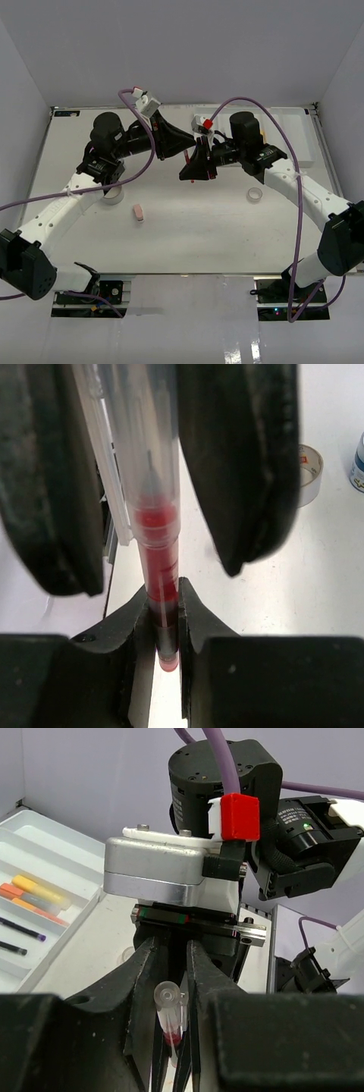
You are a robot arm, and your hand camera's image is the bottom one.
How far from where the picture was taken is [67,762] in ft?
2.333

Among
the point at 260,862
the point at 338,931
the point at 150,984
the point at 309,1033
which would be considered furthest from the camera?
the point at 338,931

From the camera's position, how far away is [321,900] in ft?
2.574

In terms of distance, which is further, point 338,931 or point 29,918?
point 29,918

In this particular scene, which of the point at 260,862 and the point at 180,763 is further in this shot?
the point at 260,862

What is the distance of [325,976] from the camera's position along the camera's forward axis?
0.490 metres

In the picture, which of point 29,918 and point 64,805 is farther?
point 64,805

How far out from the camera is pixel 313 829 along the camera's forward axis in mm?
237

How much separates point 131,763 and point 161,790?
88 mm

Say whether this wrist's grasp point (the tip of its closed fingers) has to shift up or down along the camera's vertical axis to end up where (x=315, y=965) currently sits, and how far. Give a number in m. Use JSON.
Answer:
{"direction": "down", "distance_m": 0.076}

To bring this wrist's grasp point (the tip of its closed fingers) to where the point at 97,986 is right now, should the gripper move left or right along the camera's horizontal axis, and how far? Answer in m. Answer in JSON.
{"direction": "left", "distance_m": 0.021}

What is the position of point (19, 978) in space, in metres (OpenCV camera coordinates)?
(-0.258, 0.108, 0.469)

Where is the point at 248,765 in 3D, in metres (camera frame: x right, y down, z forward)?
(0.040, -0.086, 0.176)

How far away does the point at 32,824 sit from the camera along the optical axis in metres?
0.719

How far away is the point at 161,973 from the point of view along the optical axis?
15.6 centimetres

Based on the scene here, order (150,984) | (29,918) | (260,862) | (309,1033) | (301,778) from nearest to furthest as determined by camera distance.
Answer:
1. (309,1033)
2. (150,984)
3. (260,862)
4. (29,918)
5. (301,778)

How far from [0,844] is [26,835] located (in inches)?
2.67

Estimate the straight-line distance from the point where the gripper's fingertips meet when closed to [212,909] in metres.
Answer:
0.036

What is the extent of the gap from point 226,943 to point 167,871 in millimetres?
61

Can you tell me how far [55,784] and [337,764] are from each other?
650mm

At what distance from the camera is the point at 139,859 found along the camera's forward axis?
120 millimetres

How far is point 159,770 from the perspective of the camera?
0.670m

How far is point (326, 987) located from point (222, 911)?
423 mm

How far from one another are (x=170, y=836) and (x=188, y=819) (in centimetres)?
7.7

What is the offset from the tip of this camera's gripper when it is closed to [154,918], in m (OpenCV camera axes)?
(-0.012, -0.013, 0.021)

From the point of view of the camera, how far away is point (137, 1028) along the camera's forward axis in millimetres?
86

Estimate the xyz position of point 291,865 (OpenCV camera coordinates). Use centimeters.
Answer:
(8.5, -3.5, 22.9)
